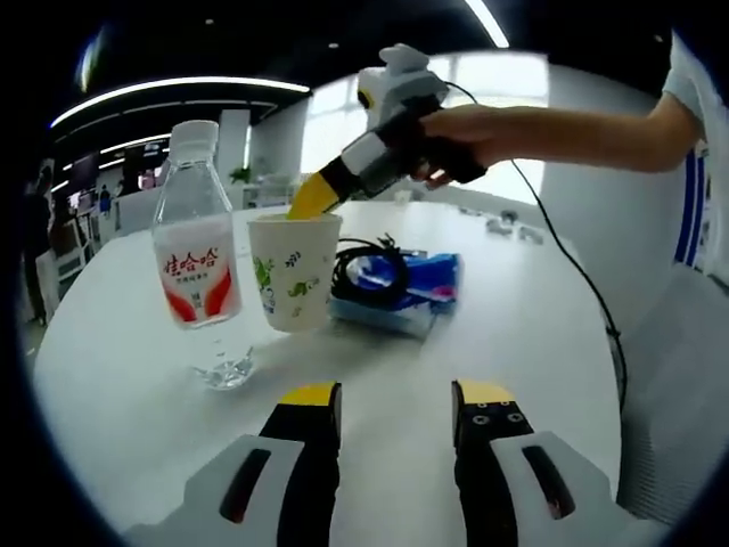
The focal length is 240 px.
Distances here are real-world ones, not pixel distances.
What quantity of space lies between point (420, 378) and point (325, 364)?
3.08 inches

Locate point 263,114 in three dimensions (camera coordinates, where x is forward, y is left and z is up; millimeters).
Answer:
(4062, 2911, 3855)

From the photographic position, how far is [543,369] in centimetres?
19.3

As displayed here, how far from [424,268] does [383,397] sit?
189mm

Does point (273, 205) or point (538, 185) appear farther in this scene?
point (273, 205)

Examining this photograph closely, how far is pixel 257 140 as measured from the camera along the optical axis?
14.535 feet

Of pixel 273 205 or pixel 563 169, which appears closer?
pixel 563 169

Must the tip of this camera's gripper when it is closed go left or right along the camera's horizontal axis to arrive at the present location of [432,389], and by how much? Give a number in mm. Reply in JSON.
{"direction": "right", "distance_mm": 36}

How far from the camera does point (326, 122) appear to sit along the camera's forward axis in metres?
3.30

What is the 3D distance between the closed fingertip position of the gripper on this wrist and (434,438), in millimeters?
60

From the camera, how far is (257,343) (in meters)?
0.19

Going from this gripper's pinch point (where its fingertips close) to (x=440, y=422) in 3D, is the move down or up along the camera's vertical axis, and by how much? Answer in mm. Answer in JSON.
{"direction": "down", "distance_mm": 46}

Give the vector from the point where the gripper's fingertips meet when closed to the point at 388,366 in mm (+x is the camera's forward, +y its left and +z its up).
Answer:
(67, -3, -20)

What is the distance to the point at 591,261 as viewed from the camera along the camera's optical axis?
160.2cm

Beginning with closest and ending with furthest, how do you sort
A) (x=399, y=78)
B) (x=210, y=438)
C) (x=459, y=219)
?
(x=210, y=438) → (x=399, y=78) → (x=459, y=219)

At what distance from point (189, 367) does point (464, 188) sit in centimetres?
262.4

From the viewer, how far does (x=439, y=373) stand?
188 mm

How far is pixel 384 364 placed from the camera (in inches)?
7.60

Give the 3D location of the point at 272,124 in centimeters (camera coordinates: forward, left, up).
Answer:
(415.8, 262.6, 351.8)

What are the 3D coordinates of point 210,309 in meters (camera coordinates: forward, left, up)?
(0.110, 0.103, -0.017)

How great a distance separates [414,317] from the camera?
24.9cm

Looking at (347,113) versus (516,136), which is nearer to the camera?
(516,136)

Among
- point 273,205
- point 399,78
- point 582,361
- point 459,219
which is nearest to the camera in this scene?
point 399,78

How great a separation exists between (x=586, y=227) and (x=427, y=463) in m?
2.35

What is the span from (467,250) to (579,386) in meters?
0.44

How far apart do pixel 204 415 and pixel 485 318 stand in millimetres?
301

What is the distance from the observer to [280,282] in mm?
149
